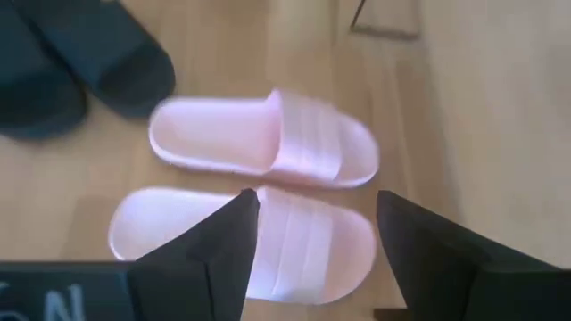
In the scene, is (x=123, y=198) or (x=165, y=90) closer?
(x=123, y=198)

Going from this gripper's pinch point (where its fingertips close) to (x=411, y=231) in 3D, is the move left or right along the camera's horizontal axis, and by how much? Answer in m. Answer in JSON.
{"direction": "right", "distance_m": 0.026}

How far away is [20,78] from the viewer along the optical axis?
282mm

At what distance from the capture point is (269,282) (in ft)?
0.756

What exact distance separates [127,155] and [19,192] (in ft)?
0.329

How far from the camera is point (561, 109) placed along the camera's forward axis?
0.436 meters

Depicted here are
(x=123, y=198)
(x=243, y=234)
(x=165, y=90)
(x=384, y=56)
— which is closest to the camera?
(x=243, y=234)

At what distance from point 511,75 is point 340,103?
0.971 feet

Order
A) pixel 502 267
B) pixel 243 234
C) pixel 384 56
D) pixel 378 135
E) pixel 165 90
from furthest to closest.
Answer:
1. pixel 384 56
2. pixel 378 135
3. pixel 165 90
4. pixel 243 234
5. pixel 502 267

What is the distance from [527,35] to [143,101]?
0.615m

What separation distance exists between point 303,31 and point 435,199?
28.4cm

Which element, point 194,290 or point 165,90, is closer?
point 194,290

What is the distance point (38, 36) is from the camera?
0.956 ft

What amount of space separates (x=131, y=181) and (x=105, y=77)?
115 millimetres

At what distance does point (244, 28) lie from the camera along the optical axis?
1.290 ft

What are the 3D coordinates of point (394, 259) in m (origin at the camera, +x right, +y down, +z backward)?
(0.036, 0.032, -0.094)

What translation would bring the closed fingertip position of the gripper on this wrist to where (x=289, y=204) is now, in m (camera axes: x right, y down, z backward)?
(-0.007, 0.020, -0.141)

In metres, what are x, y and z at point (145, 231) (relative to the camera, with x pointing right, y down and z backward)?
(-0.131, 0.068, -0.272)

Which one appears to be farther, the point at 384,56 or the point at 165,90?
the point at 384,56

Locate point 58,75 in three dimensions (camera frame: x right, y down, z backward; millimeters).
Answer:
(-235, -87, -296)

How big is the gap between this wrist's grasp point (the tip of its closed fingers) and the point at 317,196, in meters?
0.217

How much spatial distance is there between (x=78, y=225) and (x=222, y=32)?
282mm

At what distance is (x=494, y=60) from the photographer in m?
0.452

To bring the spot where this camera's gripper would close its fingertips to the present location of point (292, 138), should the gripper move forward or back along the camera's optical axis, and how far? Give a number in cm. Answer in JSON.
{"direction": "forward", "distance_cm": 16.5}

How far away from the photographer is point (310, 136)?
11.23 inches

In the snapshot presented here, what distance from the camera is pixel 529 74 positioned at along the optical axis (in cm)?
45.3

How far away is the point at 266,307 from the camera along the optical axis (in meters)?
0.275
